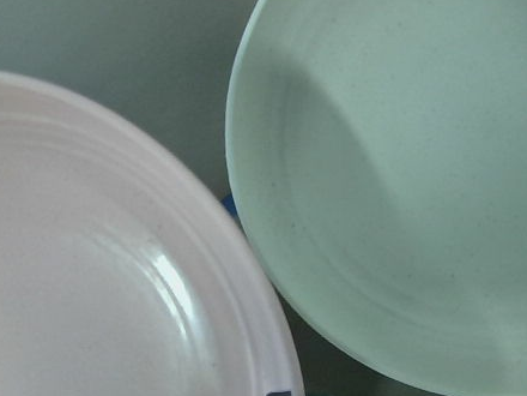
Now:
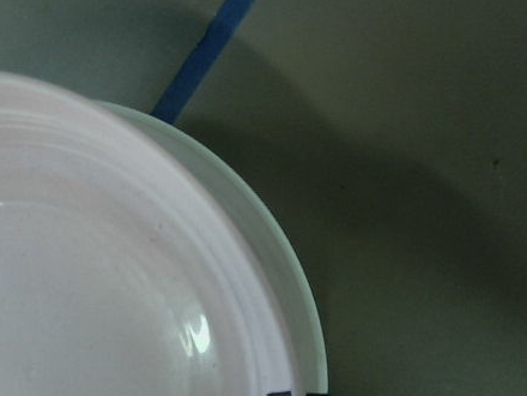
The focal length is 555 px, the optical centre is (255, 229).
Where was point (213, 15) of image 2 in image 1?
out of view
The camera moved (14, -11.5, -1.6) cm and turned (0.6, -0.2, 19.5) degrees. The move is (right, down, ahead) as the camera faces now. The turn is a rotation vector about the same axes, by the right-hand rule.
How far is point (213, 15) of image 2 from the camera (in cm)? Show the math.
In image 1: out of view, so can't triangulate
Depth ~ 21.2 cm
